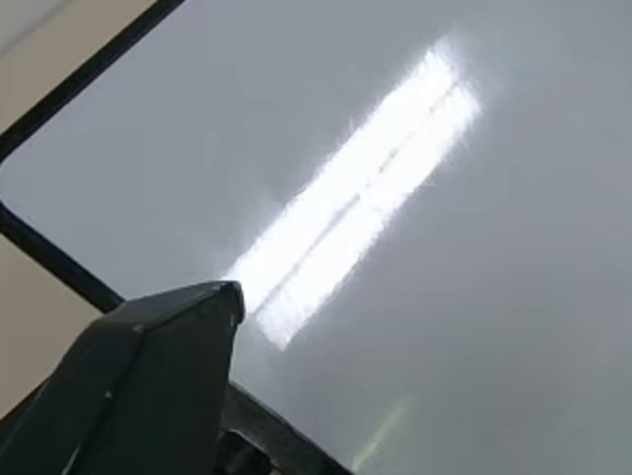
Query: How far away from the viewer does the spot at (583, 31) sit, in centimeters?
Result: approximately 21.9 cm
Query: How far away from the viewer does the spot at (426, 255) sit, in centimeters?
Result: approximately 19.3 cm
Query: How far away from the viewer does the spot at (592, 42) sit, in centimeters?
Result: approximately 21.9 cm
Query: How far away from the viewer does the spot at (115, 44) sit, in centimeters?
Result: approximately 19.3 cm
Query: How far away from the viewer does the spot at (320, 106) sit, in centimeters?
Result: approximately 19.9 cm
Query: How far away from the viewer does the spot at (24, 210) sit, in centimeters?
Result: approximately 18.0 cm
